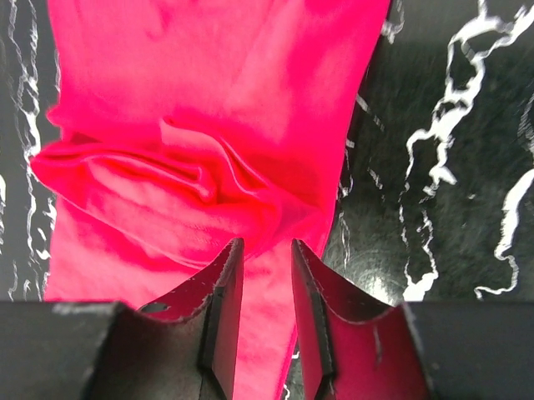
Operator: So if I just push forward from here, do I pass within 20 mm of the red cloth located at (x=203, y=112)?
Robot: no
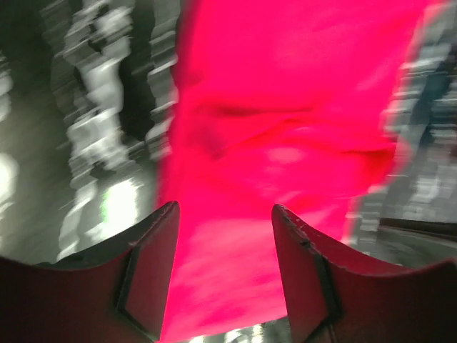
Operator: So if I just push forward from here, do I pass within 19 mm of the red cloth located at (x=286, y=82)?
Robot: no
